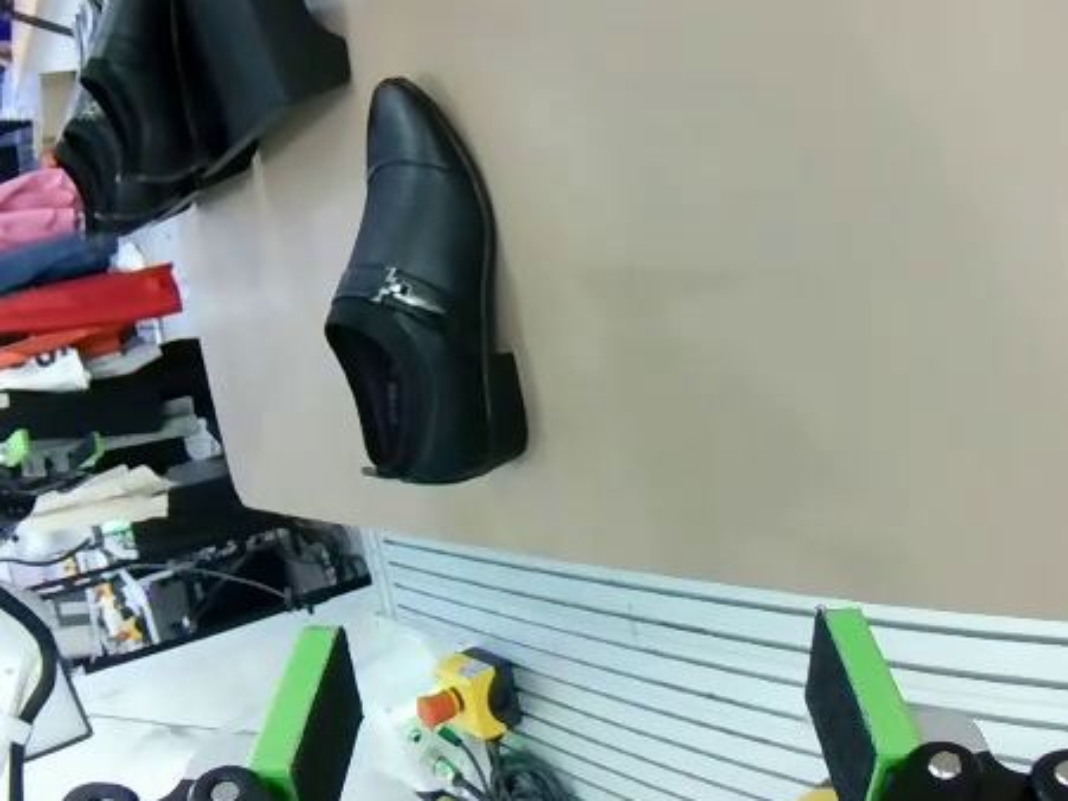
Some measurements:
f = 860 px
the shoe at (413, 309) real width - 9.9 centimetres
the shoe at (413, 309) depth - 51.2 centimetres
